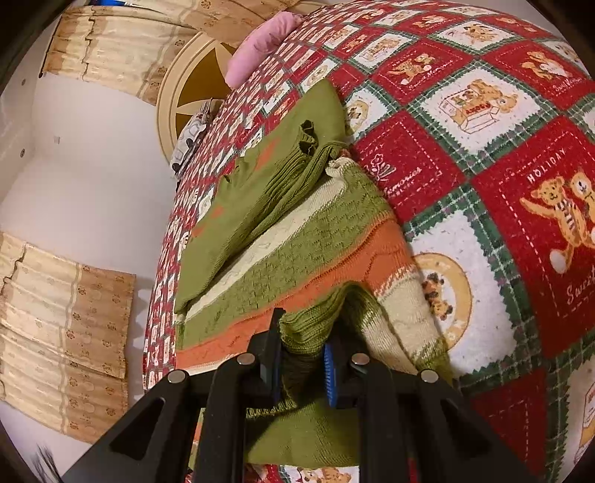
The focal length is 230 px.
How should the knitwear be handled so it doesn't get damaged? Gently, without stretching or snagging it
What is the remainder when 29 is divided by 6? Five
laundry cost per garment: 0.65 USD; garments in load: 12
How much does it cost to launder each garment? Laundering each garment costs 0.65 USD.
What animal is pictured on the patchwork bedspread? Teddy bears
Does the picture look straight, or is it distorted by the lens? It looks curved and distorted, as with a wide-angle lens.
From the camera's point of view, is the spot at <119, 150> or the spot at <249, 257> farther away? the spot at <119, 150>
